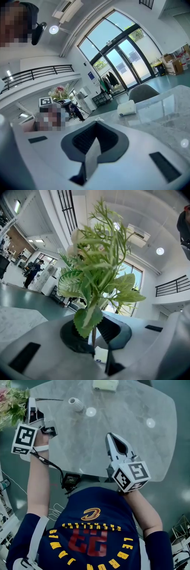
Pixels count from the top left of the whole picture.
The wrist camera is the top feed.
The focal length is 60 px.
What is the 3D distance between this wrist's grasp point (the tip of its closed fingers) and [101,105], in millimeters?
3536

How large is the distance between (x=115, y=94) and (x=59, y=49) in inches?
217.65

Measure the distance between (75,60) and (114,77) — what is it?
2951mm

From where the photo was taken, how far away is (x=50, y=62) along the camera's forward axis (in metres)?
2.759

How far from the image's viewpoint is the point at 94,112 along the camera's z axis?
3.227 metres

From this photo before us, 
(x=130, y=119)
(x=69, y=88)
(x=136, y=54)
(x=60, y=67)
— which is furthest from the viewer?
(x=69, y=88)

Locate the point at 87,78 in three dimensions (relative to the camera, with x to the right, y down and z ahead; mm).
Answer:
(-504, -1111, 3576)

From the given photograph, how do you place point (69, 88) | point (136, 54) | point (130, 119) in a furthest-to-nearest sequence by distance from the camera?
point (69, 88) > point (136, 54) > point (130, 119)

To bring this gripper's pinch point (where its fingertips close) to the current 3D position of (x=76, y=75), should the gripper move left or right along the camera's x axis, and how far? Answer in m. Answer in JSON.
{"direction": "left", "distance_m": 1.221}

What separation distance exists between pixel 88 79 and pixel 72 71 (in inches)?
55.89

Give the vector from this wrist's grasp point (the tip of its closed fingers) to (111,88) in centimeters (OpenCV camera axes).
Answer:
(83.0, -40.3, 267.5)

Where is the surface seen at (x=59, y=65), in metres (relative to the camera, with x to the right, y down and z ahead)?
(-2.311, -1.920, 3.083)

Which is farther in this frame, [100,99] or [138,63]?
[100,99]

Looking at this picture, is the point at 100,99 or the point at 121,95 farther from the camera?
the point at 100,99

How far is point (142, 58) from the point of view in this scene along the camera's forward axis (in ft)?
6.026

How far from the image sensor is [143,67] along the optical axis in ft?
6.559

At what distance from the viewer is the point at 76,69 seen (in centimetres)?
377.5

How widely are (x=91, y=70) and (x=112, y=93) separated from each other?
1.975 metres

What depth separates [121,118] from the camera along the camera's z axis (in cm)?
38.8

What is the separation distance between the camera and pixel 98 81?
3.260 metres

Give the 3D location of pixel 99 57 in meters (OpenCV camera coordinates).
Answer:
(0.238, -2.224, 2.885)

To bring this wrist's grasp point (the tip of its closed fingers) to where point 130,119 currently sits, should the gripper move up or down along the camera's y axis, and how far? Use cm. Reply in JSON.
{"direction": "down", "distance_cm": 11.6}

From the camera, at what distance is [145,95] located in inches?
19.38

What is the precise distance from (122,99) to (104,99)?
114.9 centimetres

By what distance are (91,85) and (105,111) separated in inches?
75.69

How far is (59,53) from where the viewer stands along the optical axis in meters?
3.308

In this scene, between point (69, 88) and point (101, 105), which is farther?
point (69, 88)
